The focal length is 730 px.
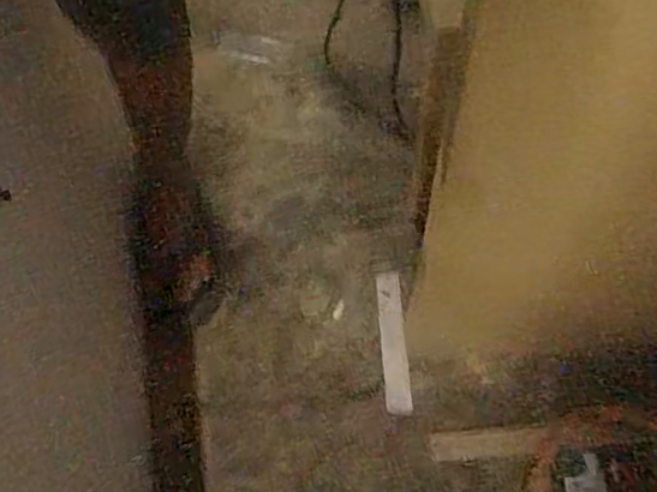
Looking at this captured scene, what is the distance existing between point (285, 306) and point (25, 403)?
36.6 cm

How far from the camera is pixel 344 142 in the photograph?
3.833 ft

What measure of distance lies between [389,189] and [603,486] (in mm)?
498

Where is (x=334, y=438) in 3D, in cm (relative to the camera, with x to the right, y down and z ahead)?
(0.8, 25.8, 97.8)

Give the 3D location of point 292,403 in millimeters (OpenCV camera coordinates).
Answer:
(-49, 215, 993)

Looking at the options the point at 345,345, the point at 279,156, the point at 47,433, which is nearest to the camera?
the point at 47,433

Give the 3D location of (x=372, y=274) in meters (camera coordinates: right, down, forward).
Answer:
(0.064, 0.041, 1.061)

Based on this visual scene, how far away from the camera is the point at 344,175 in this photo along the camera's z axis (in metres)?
1.15

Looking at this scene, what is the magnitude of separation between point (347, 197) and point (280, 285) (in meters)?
0.18

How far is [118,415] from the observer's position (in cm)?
93.0

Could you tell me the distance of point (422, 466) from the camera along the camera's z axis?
0.96 meters

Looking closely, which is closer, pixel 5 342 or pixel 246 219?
pixel 5 342

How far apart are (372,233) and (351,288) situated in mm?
92

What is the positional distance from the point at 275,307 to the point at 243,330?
58 mm

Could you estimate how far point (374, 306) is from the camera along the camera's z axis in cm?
104.4

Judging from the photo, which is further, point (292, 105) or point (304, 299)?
point (292, 105)

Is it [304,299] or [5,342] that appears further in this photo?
[304,299]

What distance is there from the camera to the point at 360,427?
983 mm

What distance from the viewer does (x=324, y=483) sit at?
3.119 feet

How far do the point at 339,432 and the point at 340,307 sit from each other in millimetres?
176

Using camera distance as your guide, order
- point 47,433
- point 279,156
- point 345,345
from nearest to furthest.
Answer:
point 47,433 → point 345,345 → point 279,156

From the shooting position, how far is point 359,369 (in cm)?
101.6

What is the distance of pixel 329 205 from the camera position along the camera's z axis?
1.13 m
